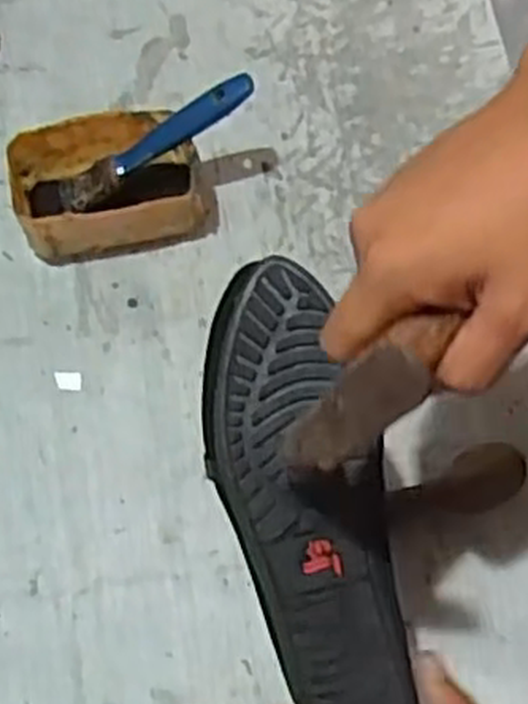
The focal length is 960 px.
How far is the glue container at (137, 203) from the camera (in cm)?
66.3
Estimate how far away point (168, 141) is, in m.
0.64
